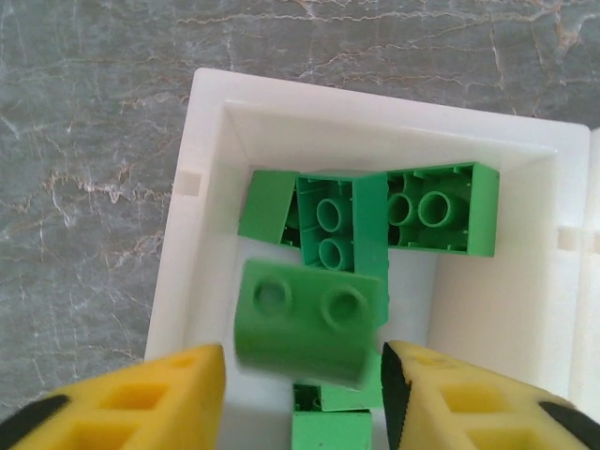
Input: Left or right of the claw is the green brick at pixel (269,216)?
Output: Left
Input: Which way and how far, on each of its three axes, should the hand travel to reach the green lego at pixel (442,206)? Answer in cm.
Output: Right by 4.9 cm, then up by 2.3 cm, then forward by 4.8 cm
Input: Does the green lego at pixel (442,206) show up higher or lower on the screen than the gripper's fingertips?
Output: Higher
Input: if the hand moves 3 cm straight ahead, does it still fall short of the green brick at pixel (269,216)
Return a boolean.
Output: True
